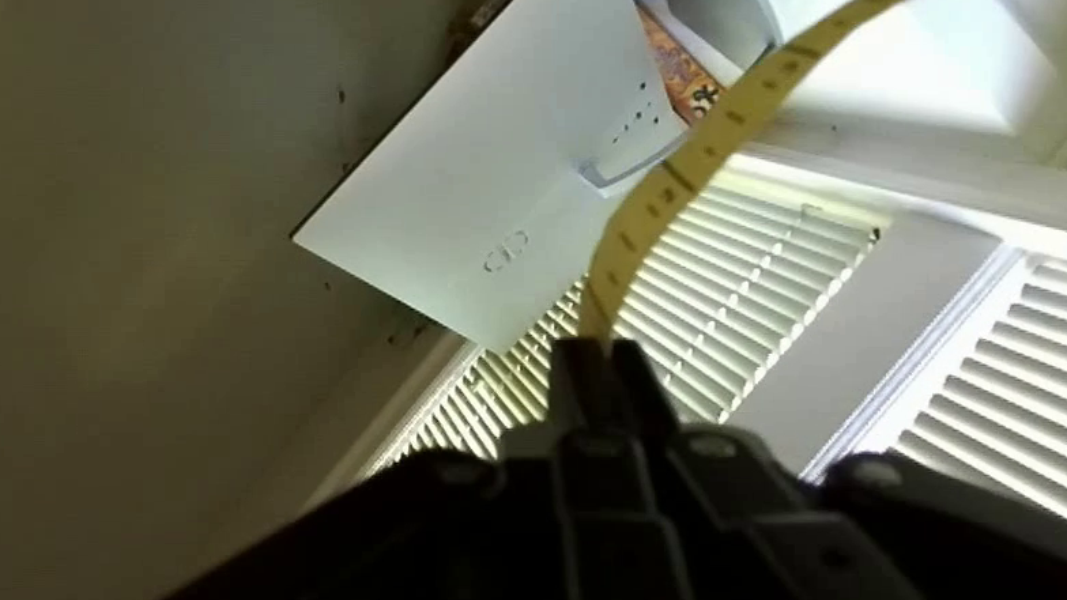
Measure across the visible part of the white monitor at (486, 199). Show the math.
Physical size ≈ 34.4 cm
Opposite edges: (396, 297), (642, 30)
Apparent size = √((642 - 396)² + (297 - 30)²) = 363 px
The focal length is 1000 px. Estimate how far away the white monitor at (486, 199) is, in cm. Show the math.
Distance = focal length × physical size / apparent size = 1000 × 34.4 / 363 = 94.8 cm
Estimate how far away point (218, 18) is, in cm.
169.7
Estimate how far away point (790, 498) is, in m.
0.116
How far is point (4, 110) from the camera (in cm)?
166.6
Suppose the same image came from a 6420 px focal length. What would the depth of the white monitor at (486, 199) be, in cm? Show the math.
Distance = focal length × physical size / apparent size = 6420 × 34.4 / 363 = 608.4 cm
